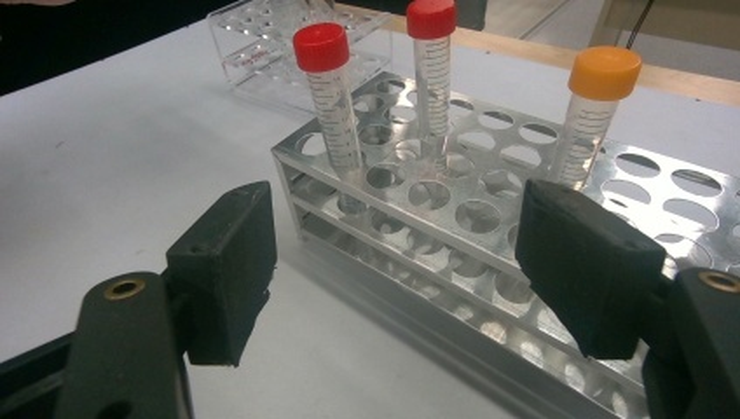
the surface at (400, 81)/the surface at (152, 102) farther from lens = surface at (152, 102)
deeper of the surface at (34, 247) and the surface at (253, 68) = surface at (253, 68)
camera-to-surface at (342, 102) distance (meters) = 0.161
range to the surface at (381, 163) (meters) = 0.186
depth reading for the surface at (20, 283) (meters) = 0.238
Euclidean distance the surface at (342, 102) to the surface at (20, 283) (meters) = 0.241
